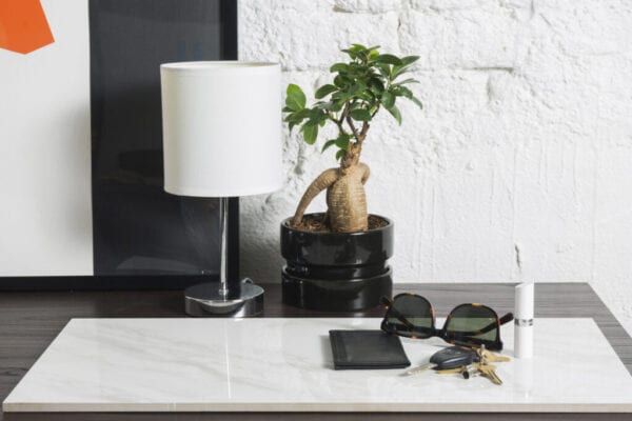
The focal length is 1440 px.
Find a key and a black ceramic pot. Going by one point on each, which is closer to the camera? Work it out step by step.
Key: at (447, 360), depth ≈ 166.2 cm
Black ceramic pot: at (336, 268), depth ≈ 188.9 cm
Comparison: 166.2 < 188.9
Answer: key
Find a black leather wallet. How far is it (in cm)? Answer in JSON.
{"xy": [367, 349], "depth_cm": 171.5}
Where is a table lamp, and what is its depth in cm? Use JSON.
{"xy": [221, 154], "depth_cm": 180.2}
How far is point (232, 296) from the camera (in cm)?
189.6
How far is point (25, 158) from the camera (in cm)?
200.3
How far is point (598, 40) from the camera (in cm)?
204.9
